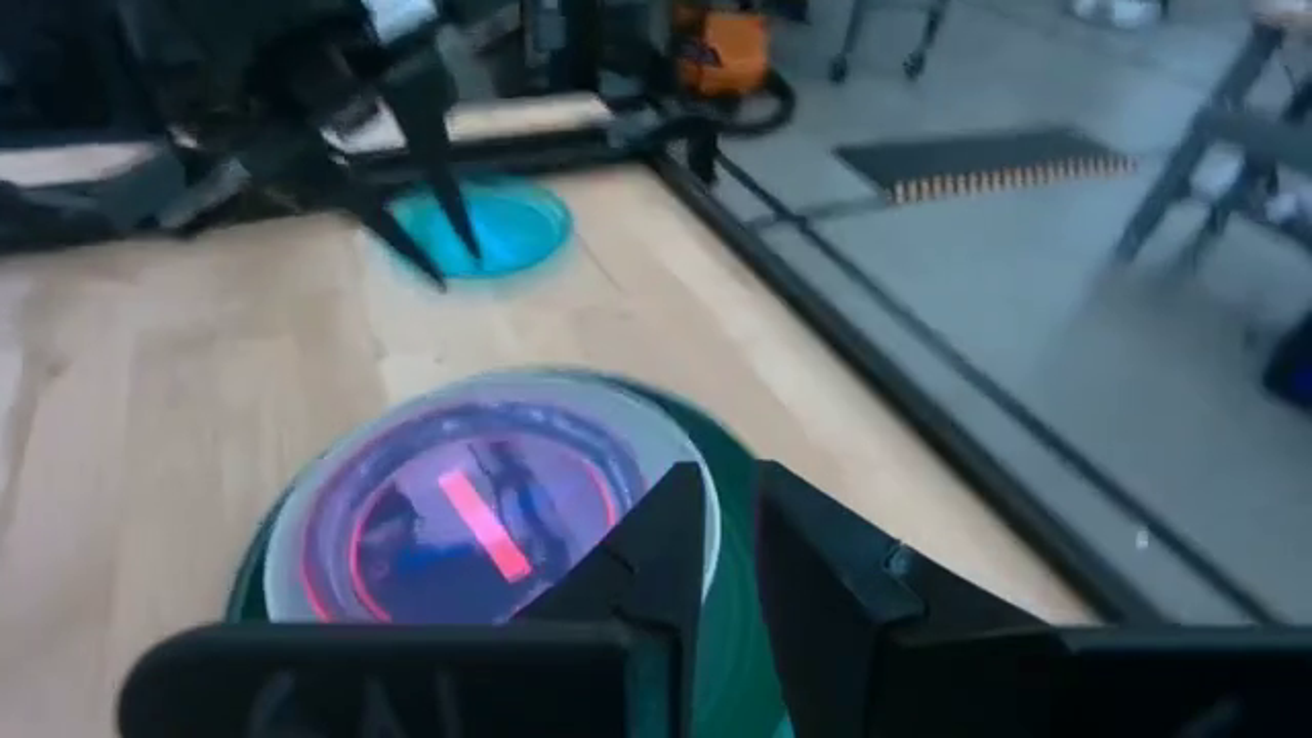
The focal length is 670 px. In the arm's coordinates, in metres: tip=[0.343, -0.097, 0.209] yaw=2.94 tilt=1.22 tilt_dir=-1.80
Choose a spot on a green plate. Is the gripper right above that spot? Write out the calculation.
Green plate: pixel (741, 704)
Spot straight below the gripper: below the picture
Offset right in the picture ~ 0.033 m
Offset up in the picture ~ 0.042 m
Picture right, in the arm's axes = (cos(yaw), sin(yaw)) = (cos(2.94), sin(2.94)) = (-0.980, 0.200)
Picture up, in the arm's axes = (-sin(yaw), cos(yaw)) = (-0.200, -0.980)
Move = offset right * picture right + offset up * picture up = 0.033 * (-0.980, 0.200) + 0.042 * (-0.200, -0.980) = (-0.041, -0.035) m
New position = tip + move = (0.343, -0.097) + (-0.041, -0.035) = (0.302, -0.132) m
Length of the move = sqrt((-0.041)**2 + (-0.035)**2) = 0.054 m
Lined up (within 0.02 m)? 0.054 >= 0.02, so no
